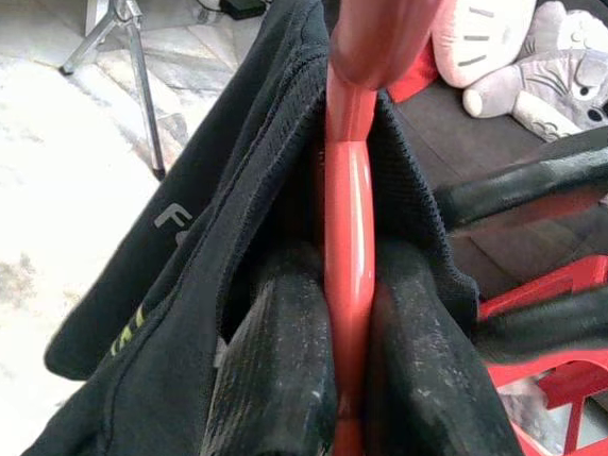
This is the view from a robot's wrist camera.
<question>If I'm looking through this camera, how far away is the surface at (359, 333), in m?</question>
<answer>0.068 m.</answer>
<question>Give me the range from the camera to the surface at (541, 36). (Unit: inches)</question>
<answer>41.1 in.</answer>
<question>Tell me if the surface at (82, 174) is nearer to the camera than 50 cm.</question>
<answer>No.</answer>
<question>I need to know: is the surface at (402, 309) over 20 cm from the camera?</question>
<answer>No.</answer>
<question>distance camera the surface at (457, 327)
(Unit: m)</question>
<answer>0.063 m.</answer>
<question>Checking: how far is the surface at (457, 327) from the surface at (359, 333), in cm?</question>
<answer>1.5 cm.</answer>
